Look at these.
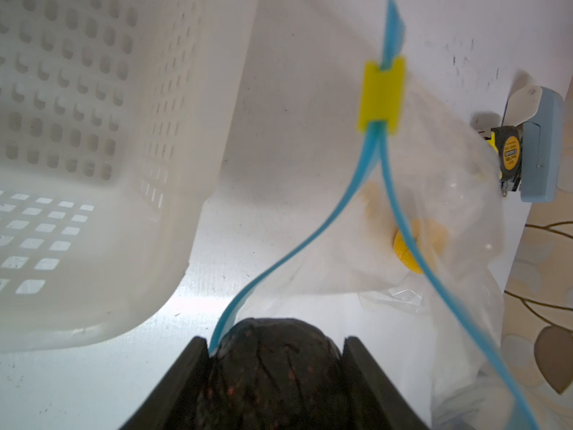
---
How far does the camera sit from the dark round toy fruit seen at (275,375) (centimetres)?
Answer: That's 7.5cm.
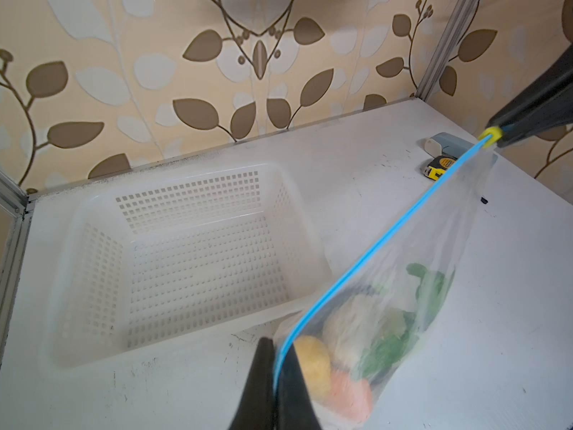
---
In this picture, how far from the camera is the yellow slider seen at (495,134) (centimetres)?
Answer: Close to 15.5cm.
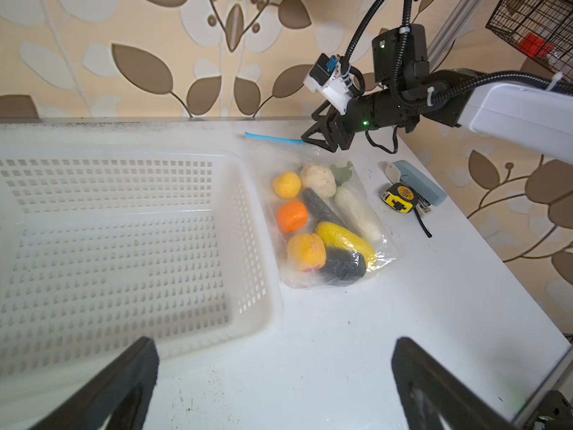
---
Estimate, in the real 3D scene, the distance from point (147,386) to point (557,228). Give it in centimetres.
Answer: About 84.1cm apart.
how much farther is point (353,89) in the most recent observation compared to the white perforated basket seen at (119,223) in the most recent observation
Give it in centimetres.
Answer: That's about 8.1cm.
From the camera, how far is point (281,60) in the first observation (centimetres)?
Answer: Roughly 20.5cm from the viewpoint.
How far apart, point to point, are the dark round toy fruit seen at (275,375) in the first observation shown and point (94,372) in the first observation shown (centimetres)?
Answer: roughly 20.0cm
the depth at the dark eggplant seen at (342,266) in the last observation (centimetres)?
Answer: 39.3cm from the camera.
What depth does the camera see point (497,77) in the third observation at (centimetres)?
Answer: Maybe 29.7cm.
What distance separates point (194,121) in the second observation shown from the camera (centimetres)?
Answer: Depth: 58.4cm.
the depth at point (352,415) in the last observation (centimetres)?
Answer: Maybe 33.2cm.
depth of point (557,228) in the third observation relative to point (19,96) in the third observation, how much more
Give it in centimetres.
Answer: Point (557,228) in the third observation is farther by 18.9cm.
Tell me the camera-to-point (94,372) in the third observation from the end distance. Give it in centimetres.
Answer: About 18.5cm.
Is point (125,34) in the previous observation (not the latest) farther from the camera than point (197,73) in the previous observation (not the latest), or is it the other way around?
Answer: Point (197,73) in the previous observation (not the latest) is further away.
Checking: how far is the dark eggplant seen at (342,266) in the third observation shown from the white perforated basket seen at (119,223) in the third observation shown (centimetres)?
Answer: approx 35.4cm
